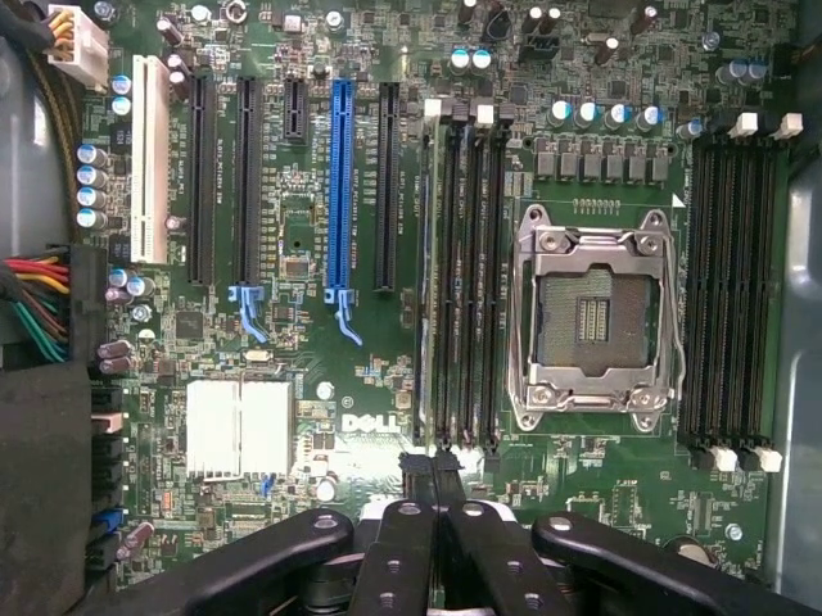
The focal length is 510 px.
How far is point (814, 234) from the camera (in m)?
0.225
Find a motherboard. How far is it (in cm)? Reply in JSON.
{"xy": [475, 230], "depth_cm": 22.7}
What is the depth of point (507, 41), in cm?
22.6
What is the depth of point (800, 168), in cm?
23.0
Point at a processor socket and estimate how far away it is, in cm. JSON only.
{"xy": [595, 343], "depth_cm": 23.0}
